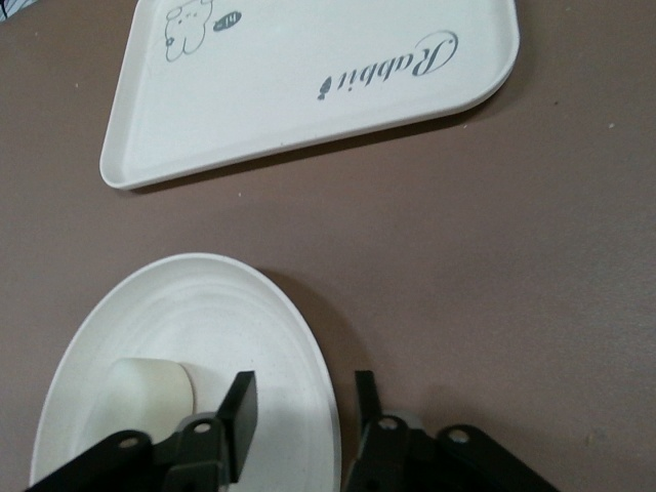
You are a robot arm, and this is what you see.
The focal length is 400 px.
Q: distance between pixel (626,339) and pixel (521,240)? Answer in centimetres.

roughly 5.5 cm

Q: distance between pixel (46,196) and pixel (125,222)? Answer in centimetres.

roughly 12.4 cm

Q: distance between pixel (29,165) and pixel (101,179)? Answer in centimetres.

roughly 12.4 cm

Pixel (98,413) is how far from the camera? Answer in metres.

roughly 0.202 m

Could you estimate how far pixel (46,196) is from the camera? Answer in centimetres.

roughly 36.0 cm

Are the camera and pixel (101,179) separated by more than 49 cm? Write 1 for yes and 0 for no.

0

